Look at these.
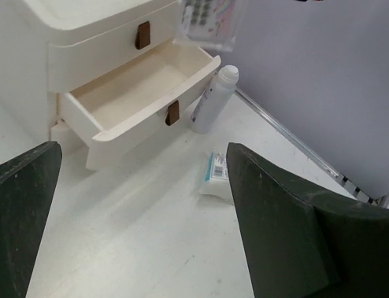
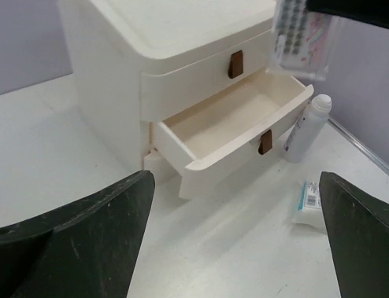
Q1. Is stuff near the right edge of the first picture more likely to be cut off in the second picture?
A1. Yes

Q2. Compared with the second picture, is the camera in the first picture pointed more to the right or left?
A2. Right

